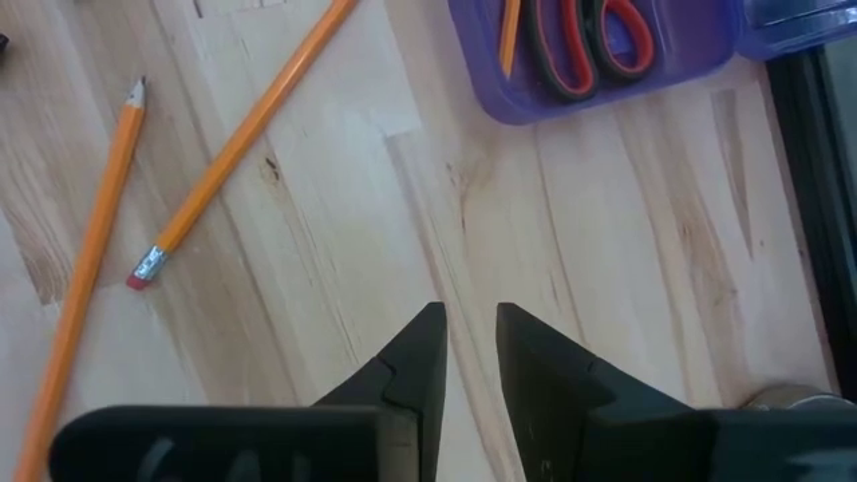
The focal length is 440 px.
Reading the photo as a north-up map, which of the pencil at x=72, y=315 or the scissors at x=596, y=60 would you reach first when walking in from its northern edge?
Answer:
the scissors
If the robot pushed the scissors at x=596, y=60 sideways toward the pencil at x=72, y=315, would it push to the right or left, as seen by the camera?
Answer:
left
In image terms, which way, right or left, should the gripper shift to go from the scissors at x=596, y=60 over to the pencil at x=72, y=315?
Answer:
left
